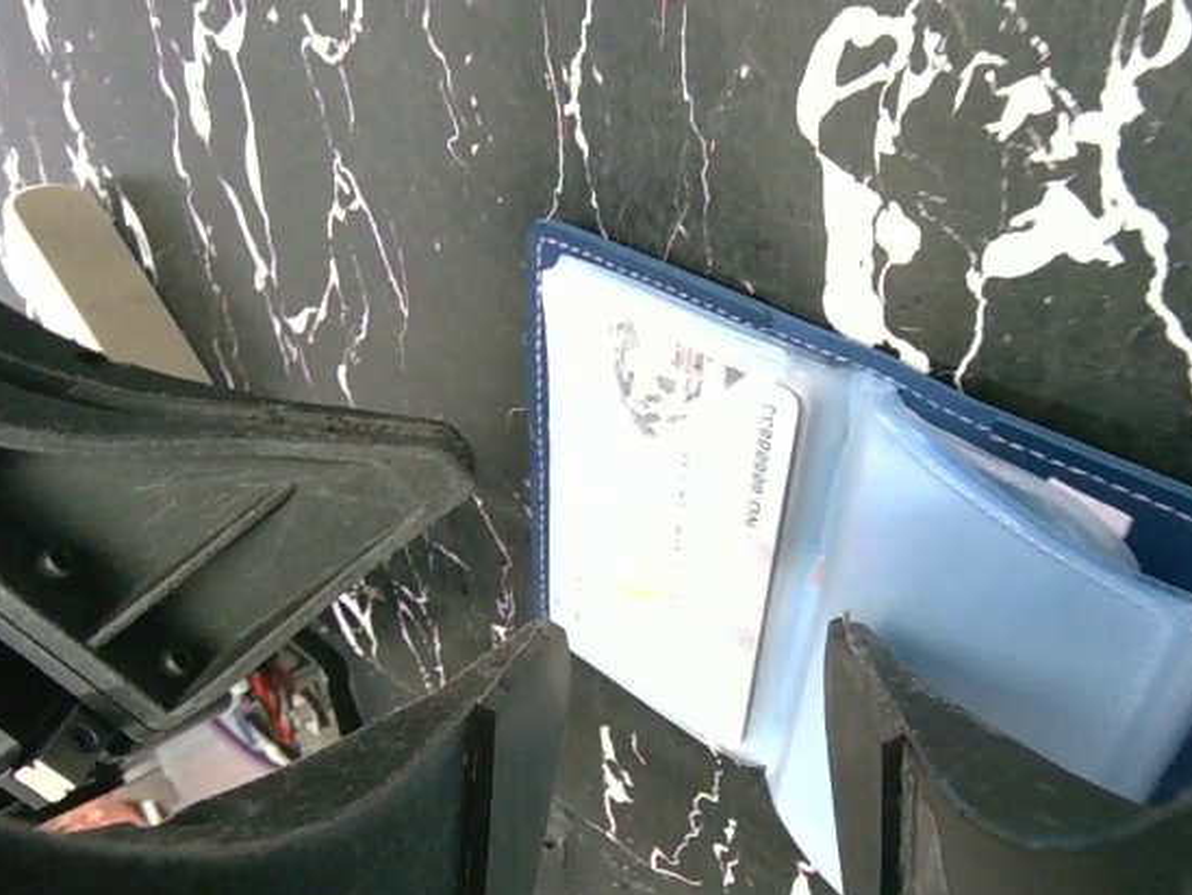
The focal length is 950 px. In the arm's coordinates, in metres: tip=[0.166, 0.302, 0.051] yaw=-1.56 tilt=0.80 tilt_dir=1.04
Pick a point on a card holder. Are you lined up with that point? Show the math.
Card holder: pixel (780, 487)
Going straight down, the gripper lands at: (795, 574)
Error right in the image: about -0.003 m
Error up in the image: about 0.017 m
Image right, in the arm's axes = (cos(yaw), sin(yaw)) = (cos(-1.56), sin(-1.56)) = (0.011, -1.000)
Image up, in the arm's axes = (-sin(yaw), cos(yaw)) = (1.000, 0.011)
Move = error right * image right + error up * image up = -0.003 * (0.011, -1.000) + 0.017 * (1.000, 0.011) = (0.017, 0.003) m
Target = tip + move = (0.166, 0.302) + (0.017, 0.003) = (0.183, 0.305) m
Distance to move = sqrt(0.017^2 + 0.003^2) = 0.017 m
Lined up (within 0.02 m)? 0.017 < 0.02, so yes
